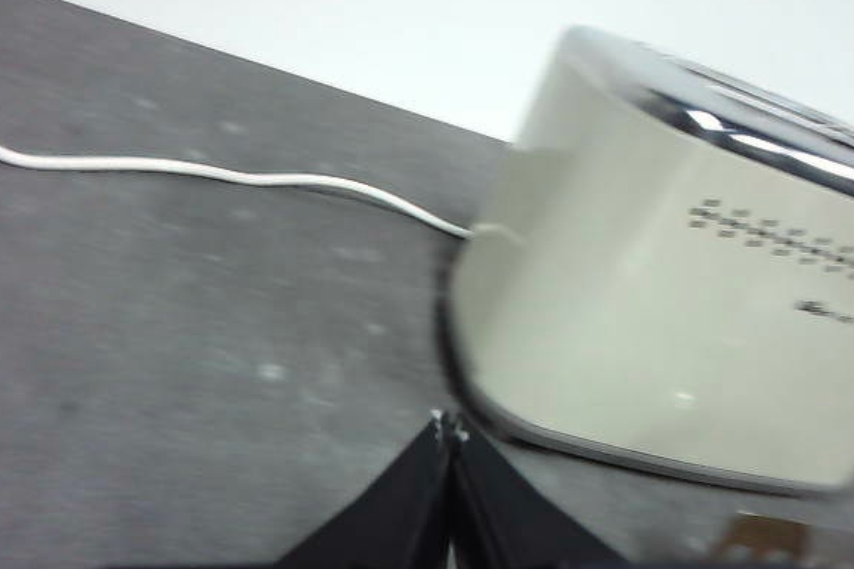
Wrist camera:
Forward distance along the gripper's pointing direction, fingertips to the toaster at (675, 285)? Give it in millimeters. Roughly 144 millimeters.
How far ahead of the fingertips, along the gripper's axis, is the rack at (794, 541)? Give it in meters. About 0.097 meters.
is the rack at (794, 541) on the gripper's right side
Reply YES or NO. YES
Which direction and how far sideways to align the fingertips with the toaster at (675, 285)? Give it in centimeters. Roughly 9.2 centimeters right for the toaster at (675, 285).
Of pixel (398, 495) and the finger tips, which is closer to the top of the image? The finger tips are nearer the top of the image than pixel (398, 495).
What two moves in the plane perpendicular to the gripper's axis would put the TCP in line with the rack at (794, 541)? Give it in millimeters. Go 133 millimeters right and 107 millimeters down.
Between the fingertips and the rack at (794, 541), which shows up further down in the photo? In the photo, the rack at (794, 541) appears further down.
